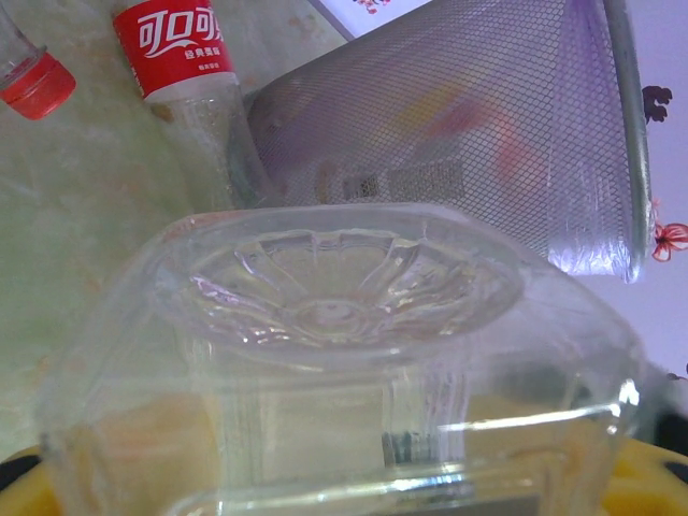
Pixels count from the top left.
Ranking the spot at (x=224, y=198) and the spot at (x=67, y=320) by distance from the camera, which comes out farther? Tell me briefly.
It would be the spot at (x=224, y=198).
Say which is nearer to the lens: the spot at (x=69, y=180) or the spot at (x=611, y=301). Tell me briefly.
It's the spot at (x=69, y=180).
Find the depth of the spot at (x=132, y=71). No need to be exact. Tell me briefly.
Estimated at 28cm.
Tell me how far into the scene the spot at (x=65, y=221) sits, measured from the camera. No need to be exact. Tell me briefly.
The depth is 23cm.
How distant is the spot at (x=65, y=221) from the spot at (x=67, y=320)? No need to be exact. Tell me briefly.
roughly 5cm
From where this photo was taken, how far away is the spot at (x=134, y=185)? No need to be exact. Tell me briefly.
The camera is 27cm from the spot at (x=134, y=185).
